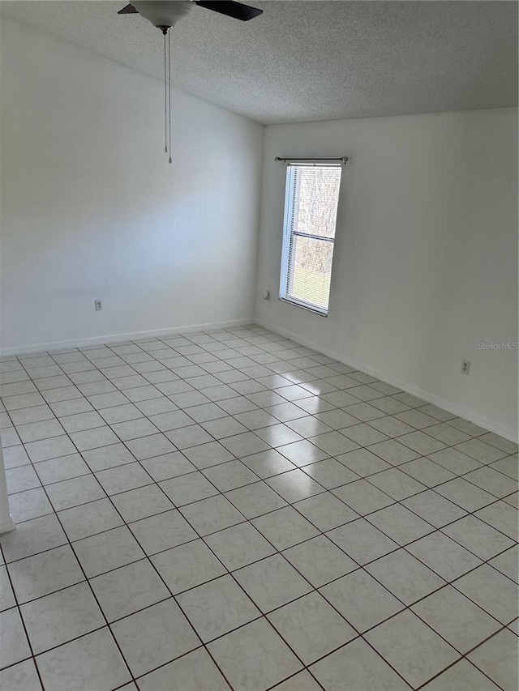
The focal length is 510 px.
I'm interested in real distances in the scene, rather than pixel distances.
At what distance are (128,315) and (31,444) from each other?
2148mm

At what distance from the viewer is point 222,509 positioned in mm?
2525

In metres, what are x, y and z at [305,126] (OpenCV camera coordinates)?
(0.42, -2.03, 4.72)

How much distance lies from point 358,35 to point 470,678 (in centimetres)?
290

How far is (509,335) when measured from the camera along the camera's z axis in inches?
130

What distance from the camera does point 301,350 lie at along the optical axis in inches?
197

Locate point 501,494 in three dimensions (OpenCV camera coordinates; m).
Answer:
(1.32, 0.82, 2.79)

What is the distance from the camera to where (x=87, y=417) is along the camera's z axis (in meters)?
3.40

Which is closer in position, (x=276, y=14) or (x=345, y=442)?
(x=276, y=14)

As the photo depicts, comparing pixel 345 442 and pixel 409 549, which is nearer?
pixel 409 549

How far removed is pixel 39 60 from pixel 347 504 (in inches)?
156

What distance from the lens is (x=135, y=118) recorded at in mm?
4531

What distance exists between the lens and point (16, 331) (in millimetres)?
4434

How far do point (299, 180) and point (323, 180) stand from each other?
0.37 metres

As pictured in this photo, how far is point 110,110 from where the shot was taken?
4391 mm

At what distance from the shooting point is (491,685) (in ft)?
5.62

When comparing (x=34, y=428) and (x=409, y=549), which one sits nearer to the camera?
(x=409, y=549)

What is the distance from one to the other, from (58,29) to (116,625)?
4051 millimetres

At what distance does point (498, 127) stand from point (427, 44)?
933 mm

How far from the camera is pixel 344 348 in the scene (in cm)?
466

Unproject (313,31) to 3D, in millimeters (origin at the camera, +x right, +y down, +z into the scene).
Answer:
(290, -1689, 2744)

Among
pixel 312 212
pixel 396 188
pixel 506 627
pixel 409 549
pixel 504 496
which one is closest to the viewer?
pixel 506 627

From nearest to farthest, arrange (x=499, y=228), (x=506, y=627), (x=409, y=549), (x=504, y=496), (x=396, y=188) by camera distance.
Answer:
(x=506, y=627)
(x=409, y=549)
(x=504, y=496)
(x=499, y=228)
(x=396, y=188)
